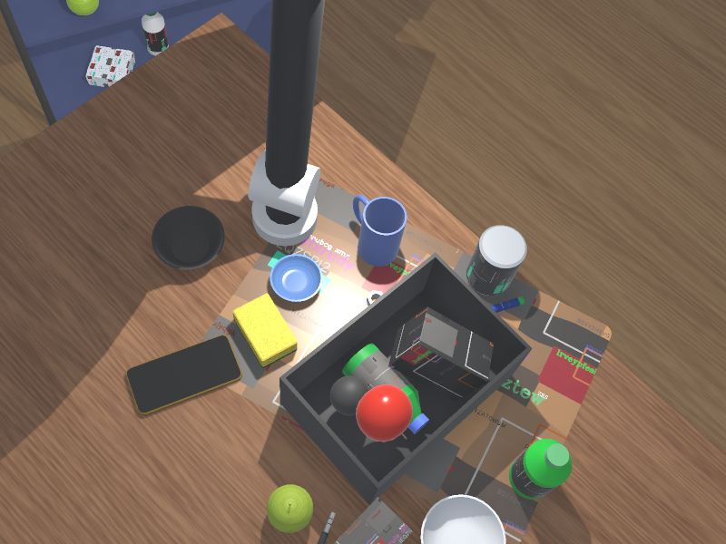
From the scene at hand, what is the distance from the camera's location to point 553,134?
2262mm

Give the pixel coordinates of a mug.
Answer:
(381, 221)

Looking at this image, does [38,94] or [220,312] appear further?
[38,94]

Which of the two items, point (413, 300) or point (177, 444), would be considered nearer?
point (177, 444)

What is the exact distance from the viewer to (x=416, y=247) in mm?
1397

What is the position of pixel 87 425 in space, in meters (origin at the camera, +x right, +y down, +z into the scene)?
(-0.399, 0.223, 1.227)

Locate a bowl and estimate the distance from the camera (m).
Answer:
[296,277], 1.351 m

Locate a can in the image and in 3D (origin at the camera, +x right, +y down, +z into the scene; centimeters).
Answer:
[495, 259], at (20.0, -1.8, 127.5)

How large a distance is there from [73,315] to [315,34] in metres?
0.591

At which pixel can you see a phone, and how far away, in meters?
(183, 374), 1.263 meters

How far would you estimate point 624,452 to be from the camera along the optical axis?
1.276 meters

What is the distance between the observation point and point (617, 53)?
7.880 ft

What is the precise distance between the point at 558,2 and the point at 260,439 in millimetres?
1759

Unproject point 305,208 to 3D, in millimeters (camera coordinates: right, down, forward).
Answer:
(-88, -96, 1292)

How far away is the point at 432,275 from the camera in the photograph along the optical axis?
1303 millimetres

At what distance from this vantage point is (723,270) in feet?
6.968

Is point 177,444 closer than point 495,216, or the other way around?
point 177,444

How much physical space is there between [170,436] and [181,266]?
0.269m

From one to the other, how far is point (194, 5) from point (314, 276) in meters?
1.292

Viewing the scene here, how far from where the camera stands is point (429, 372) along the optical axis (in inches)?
48.24

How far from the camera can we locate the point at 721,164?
2265 mm
